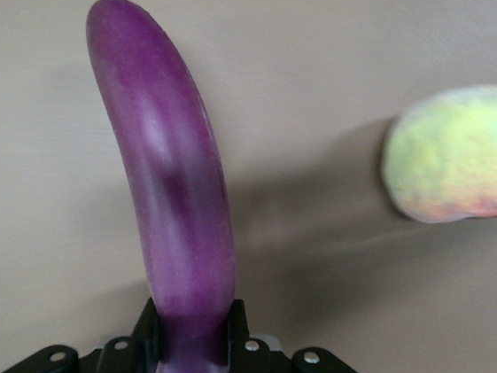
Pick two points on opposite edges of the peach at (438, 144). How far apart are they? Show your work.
Actual span ≈ 6.7 cm
Endpoints: (438, 93), (438, 222)
Span in the image = 222 − 93 = 129 px
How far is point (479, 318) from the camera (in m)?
0.226
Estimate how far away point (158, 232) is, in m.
0.129
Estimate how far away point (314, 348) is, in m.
0.112
